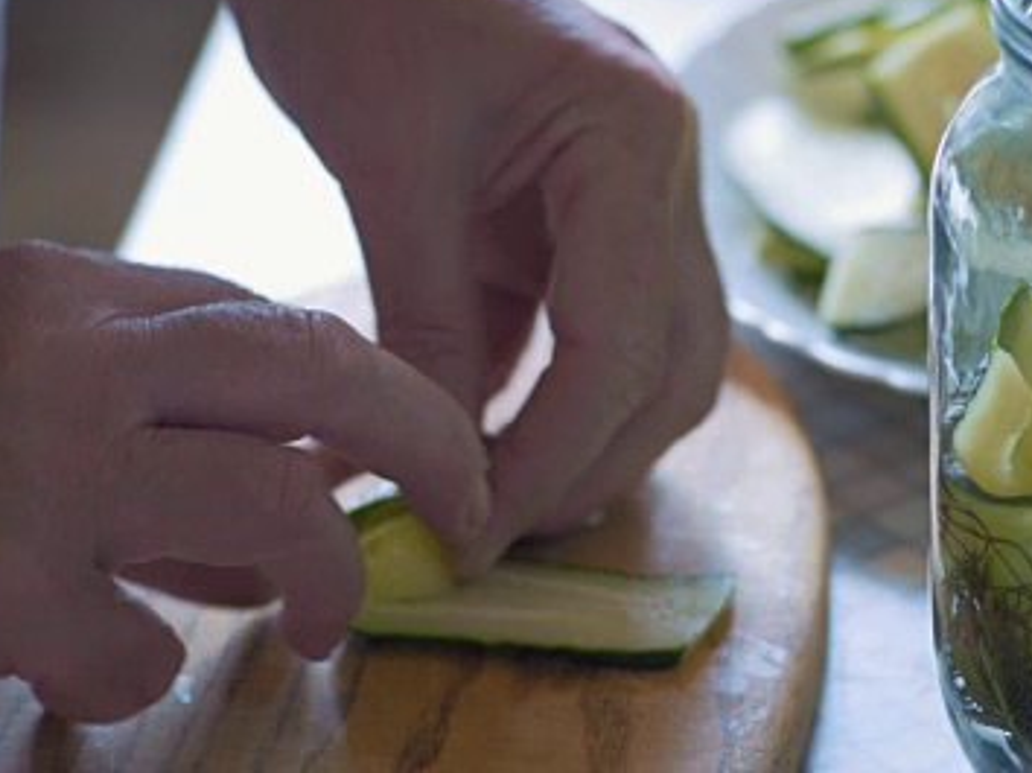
Prompt: Quick check: how far is the surface at (397, 173) from the cucumber slice at (564, 614)?
A) 15cm B) 10cm
Response: B

Prompt: Please estimate how far the surface at (444, 503) lies from the surface at (432, 616).
A) 5cm B) 3cm C) 7cm D) 9cm
Response: B

Prompt: Looking at this photo, what's the depth of the cucumber slice at (564, 614)?
A) 172cm B) 44cm C) 87cm
Response: C

Prompt: What depth does the camera see the surface at (432, 616) at?
A) 87cm B) 148cm
Response: A

